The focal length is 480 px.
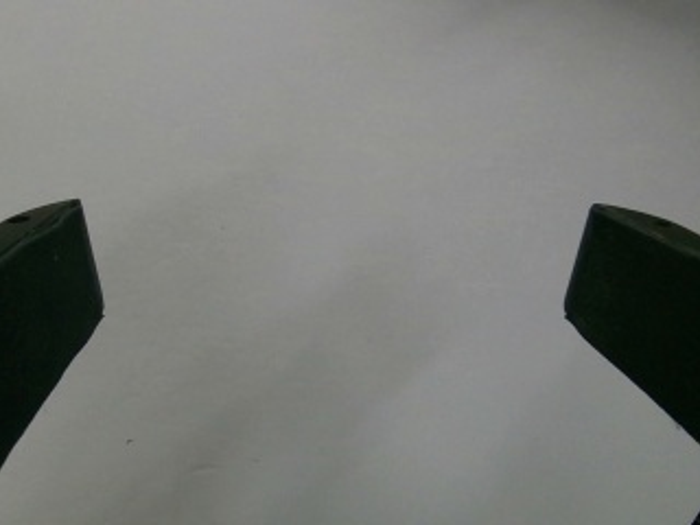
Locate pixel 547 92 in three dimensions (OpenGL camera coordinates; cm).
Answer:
(10.2, 8.8, -25.6)

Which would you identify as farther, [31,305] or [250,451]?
[250,451]

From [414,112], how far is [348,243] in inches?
3.33

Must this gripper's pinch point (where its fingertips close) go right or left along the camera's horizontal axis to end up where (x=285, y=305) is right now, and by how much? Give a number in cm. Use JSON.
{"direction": "left", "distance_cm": 1.9}

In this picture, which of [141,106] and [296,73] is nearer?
[141,106]

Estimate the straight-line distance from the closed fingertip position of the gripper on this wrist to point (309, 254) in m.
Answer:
0.080

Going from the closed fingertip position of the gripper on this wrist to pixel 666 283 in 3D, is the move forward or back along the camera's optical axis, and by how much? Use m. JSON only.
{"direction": "back", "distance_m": 0.036}

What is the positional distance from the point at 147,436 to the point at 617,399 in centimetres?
16.2

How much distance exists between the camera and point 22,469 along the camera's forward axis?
134 mm

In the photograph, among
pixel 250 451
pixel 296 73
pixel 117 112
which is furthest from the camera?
pixel 296 73

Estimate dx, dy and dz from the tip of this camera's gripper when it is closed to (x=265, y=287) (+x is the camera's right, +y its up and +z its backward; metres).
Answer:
(-0.027, -0.014, -0.070)

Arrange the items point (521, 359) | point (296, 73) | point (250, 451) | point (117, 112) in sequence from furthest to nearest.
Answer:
point (296, 73)
point (117, 112)
point (521, 359)
point (250, 451)

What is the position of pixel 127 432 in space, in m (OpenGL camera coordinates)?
(-0.071, -0.054, -0.145)

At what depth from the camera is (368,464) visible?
6.00 inches

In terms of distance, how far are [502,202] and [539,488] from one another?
0.115 m

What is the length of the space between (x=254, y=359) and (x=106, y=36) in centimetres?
19.0

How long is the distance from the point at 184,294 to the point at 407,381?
0.086m

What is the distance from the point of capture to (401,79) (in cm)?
24.6

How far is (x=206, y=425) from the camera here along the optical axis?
0.492ft

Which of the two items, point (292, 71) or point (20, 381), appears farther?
point (292, 71)

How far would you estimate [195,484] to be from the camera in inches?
5.55

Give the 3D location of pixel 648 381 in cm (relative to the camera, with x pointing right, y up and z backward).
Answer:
(4.5, -1.8, -7.6)

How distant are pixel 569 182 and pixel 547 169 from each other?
0.011 meters

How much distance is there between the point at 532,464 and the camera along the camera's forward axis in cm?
16.1

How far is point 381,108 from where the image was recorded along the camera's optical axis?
23.4 centimetres

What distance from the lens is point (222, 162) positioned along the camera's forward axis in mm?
203

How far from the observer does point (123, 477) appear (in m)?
0.138
